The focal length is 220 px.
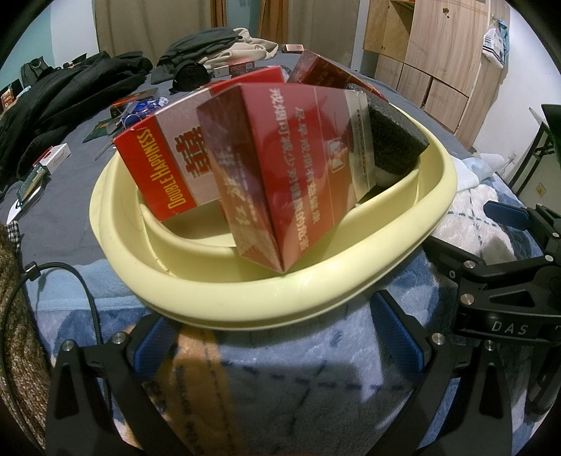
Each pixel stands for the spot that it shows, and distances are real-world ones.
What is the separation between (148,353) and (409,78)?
2.077 m

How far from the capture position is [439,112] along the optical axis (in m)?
1.085

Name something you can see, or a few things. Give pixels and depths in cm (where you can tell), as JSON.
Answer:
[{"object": "Double Happiness box", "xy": [164, 168], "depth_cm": 8.6}, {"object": "dark foam disc", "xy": [396, 140], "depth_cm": 9.8}, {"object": "Hongqiqu box", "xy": [290, 168], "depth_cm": 5.6}, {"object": "pale yellow basin", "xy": [350, 280], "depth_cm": 6.4}, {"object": "black cable", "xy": [87, 298]}]

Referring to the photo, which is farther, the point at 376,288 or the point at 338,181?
the point at 376,288

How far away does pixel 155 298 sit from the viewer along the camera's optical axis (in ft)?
0.206

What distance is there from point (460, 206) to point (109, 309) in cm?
25.1

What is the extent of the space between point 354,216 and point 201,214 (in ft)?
0.285

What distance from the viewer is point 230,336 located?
87mm

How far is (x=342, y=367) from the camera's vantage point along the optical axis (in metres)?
0.079

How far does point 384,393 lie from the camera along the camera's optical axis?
69 millimetres

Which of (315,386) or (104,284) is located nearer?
(315,386)

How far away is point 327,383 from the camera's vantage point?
75mm

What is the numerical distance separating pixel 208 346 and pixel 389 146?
13.6 cm

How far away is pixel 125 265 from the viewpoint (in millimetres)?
69

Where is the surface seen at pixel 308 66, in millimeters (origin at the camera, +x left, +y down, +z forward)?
(-19, -108, 109)

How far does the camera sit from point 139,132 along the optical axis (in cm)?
7.2

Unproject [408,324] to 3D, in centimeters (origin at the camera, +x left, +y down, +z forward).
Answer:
(-5.2, 3.7, 7.0)

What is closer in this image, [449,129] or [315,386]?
[315,386]
